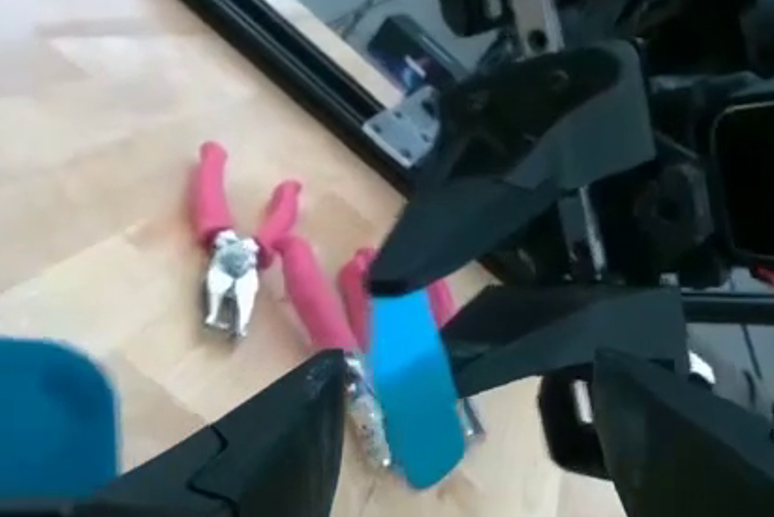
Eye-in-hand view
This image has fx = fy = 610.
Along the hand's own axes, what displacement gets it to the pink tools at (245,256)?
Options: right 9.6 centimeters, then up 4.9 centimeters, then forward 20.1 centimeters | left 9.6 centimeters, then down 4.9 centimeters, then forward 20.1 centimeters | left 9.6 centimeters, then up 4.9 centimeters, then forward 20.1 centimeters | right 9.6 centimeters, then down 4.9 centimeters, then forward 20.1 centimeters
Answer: left 9.6 centimeters, then down 4.9 centimeters, then forward 20.1 centimeters
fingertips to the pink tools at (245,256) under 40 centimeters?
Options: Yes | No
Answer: Yes
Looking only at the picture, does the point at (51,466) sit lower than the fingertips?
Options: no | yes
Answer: yes
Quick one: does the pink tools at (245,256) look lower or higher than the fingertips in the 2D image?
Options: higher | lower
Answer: higher
